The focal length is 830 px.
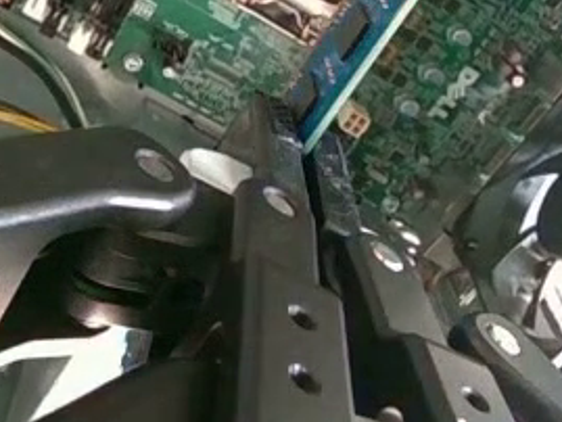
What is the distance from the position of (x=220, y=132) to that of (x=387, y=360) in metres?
0.263

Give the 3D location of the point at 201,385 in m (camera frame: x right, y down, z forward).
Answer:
(-0.009, 0.019, 0.089)

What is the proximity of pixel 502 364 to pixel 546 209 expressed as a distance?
17.7 cm

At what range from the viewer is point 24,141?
4.15 inches

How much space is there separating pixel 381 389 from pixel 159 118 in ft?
0.871

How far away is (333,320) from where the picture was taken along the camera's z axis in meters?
0.100

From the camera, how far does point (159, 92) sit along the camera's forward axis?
1.159 feet

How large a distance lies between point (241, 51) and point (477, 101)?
0.336 feet

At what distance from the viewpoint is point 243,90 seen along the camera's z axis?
1.143 ft

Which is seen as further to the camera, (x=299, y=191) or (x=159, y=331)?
(x=299, y=191)

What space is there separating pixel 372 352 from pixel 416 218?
280 mm

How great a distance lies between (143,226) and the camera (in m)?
0.110

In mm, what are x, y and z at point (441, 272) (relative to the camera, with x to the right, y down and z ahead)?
(68, 26, 359)

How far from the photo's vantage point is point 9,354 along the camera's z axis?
102 mm

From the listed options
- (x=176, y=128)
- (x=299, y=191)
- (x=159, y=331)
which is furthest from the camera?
(x=176, y=128)

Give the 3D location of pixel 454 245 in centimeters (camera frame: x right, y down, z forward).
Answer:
(7.2, 1.4, 35.3)

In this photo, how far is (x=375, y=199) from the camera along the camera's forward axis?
38.0 centimetres

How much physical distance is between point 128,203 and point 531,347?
0.064m

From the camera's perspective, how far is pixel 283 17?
12.97 inches

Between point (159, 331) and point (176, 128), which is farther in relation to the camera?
point (176, 128)

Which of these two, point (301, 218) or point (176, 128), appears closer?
point (301, 218)

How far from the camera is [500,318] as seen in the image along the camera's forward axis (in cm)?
12.9

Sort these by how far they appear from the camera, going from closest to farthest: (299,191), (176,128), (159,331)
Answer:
1. (159,331)
2. (299,191)
3. (176,128)
